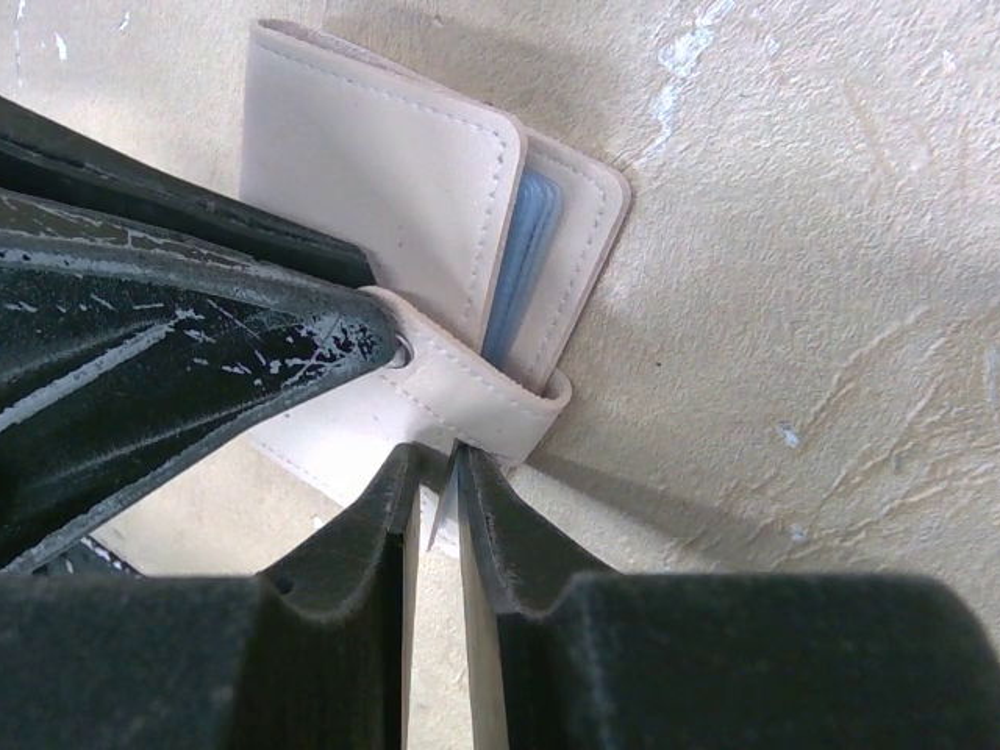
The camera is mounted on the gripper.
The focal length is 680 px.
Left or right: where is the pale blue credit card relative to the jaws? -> Right
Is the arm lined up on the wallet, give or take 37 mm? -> No
